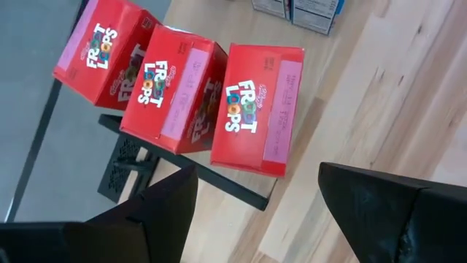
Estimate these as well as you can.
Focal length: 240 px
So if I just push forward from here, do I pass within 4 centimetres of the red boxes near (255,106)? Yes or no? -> yes
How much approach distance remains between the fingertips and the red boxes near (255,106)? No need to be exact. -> 3 centimetres
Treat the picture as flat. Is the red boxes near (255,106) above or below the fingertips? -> above
